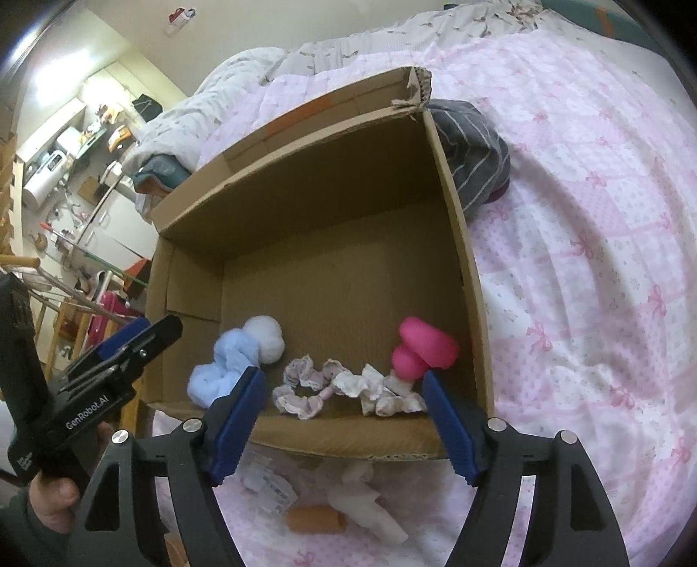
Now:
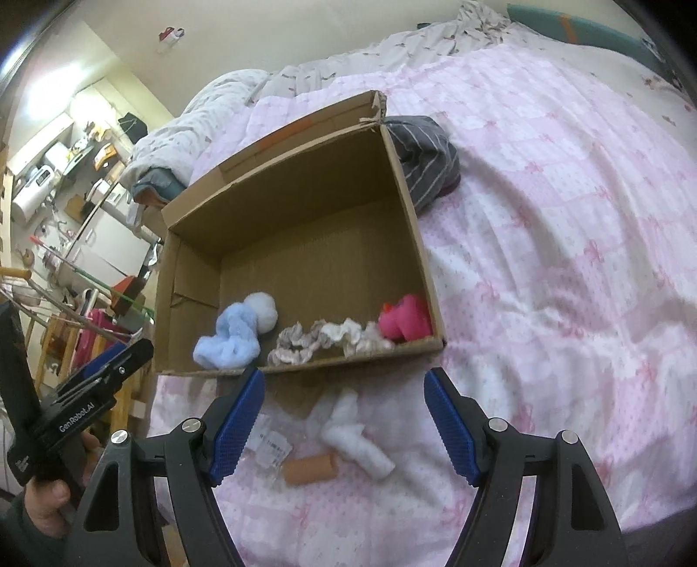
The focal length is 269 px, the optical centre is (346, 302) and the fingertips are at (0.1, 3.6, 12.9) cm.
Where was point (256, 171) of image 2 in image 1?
[265, 161]
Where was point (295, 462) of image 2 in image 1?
[301, 510]
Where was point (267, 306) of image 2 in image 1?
[272, 335]
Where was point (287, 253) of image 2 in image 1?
[299, 265]
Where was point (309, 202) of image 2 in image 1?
[326, 204]
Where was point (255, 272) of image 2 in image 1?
[262, 285]
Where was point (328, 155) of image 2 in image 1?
[353, 145]
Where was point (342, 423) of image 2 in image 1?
[354, 491]
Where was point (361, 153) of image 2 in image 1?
[396, 145]
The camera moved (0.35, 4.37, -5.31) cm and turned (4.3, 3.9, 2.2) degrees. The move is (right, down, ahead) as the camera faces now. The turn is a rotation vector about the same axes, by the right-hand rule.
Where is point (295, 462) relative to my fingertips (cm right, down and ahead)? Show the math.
In image 1: (301, 510)
Lens distortion: too large to triangulate
Depth by eye ≈ 20.6 cm
Right of the camera ≈ -4.5 cm
Down from the camera ≈ 14.2 cm
Offset = (right, down, depth) − fingertips = (-4.5, 14.2, 20.6) − (0.1, 3.6, 12.9) = (-4.6, 10.6, 7.7) cm
Between the fingers? no
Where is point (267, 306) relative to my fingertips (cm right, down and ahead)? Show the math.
In image 1: (272, 335)
Lens distortion: small
Without the rotation = (272, 335) rotated by (-4.3, -3.9, -2.2) degrees = (253, 360)
Shift in y = 360 − 306 = 54 px
Pixels from centre = 360 − 302 = 58 px
Depth = (focal length × move down − pixels from centre × move ahead) / shift = (269 × 4.37 − 58 × (-5.31)) / 54 = (1175.53 − (-307.98)) / 54 = 1483.51 / 54 = 27.5 cm
Right of the camera ≈ -8.3 cm
Down from the camera ≈ 0.4 cm
Offset = (right, down, depth) − fingertips = (-8.3, 0.4, 27.5) − (0.1, 3.6, 12.9) = (-8.4, -3.2, 14.6) cm
Between the fingers? no
